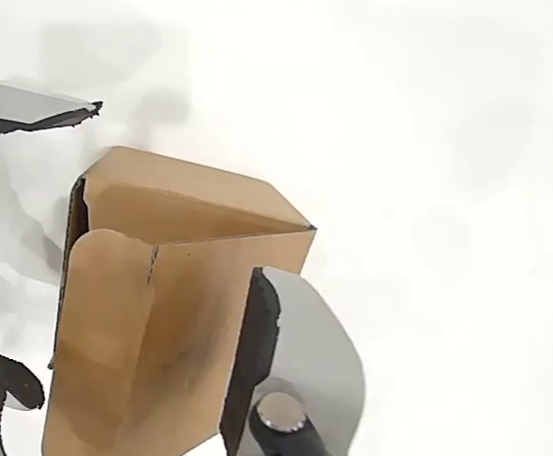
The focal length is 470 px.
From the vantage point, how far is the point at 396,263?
267 millimetres

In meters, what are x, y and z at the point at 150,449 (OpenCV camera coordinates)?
(-0.039, 0.069, 0.135)

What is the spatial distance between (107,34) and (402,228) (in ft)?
0.563

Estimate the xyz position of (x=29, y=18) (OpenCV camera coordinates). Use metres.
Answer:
(-0.111, -0.097, 0.208)

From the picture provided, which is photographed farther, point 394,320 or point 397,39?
point 394,320

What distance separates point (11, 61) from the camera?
210 millimetres

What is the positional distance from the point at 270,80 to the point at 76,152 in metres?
0.098

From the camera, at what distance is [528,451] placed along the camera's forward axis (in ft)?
1.034

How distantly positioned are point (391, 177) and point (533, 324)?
0.403 ft

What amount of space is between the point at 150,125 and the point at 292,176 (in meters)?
0.074

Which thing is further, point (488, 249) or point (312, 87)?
point (488, 249)

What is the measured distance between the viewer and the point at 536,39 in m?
0.250

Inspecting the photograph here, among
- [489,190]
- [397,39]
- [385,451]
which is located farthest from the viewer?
[385,451]

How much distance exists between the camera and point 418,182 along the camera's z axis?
0.258 metres

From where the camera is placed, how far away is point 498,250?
274 millimetres

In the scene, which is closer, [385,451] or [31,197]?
[31,197]

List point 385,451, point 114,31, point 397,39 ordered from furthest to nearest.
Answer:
point 385,451, point 397,39, point 114,31

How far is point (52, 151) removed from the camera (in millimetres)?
222

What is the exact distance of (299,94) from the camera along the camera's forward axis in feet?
0.779

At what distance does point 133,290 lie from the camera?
113 mm

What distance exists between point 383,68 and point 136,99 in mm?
115

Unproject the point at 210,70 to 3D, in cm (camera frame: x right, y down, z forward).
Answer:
(-3.2, -7.2, 22.8)

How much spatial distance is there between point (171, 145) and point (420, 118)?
0.119 m
